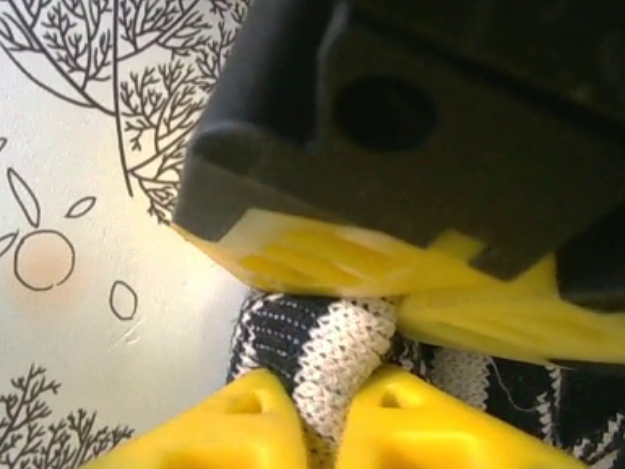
- vertical fingertip jog to the black-and-cream sock at (348, 362) in wrist frame: 0.5 inches up
- camera depth of the black-and-cream sock at (348, 362): 3.2 inches
